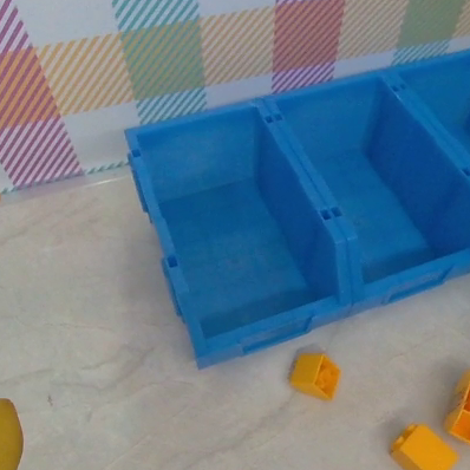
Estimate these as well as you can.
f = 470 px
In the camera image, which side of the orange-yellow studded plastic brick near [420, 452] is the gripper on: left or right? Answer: left
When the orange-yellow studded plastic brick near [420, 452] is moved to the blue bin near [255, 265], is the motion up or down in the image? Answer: up
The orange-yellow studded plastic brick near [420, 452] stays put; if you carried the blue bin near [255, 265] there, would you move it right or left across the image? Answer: right
